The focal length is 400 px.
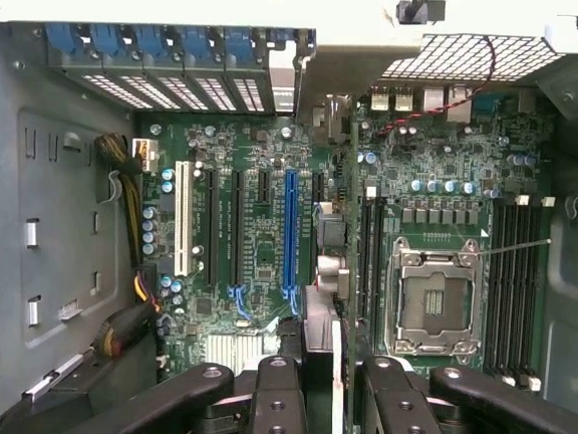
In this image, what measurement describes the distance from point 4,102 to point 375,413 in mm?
188

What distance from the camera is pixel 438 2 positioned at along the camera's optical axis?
0.15m

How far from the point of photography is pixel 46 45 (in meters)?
0.20

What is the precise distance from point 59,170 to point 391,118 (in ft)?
0.74

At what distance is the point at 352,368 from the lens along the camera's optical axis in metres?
0.12

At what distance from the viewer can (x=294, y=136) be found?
30.5cm

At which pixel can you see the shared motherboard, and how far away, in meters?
(271, 233), 0.309 meters

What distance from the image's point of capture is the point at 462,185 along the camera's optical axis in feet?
1.00

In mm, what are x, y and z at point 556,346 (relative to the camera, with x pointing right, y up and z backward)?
(208, -101, -299)

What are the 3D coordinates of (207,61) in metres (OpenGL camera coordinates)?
(-0.040, 0.077, -0.196)

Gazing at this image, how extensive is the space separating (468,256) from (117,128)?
0.913 feet

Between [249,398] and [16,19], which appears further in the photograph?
[16,19]

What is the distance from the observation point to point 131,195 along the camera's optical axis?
0.29 meters

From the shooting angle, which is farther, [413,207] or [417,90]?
[413,207]

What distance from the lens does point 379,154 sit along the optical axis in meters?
0.30

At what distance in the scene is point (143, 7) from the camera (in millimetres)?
155

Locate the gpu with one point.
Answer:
(332,263)

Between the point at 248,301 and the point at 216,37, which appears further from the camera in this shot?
the point at 248,301

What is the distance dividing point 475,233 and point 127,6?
0.909ft
